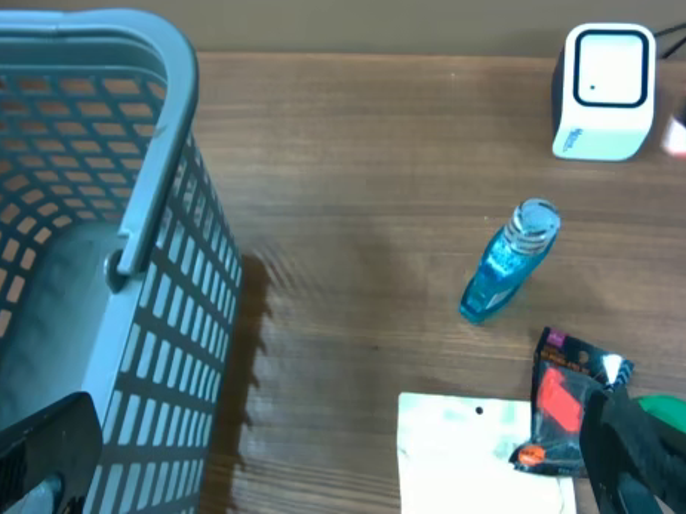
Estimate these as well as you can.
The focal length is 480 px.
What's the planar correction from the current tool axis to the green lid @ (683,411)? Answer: right: 9.9 inches and down: 7.5 inches
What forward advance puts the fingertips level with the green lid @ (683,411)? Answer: 7.6 inches
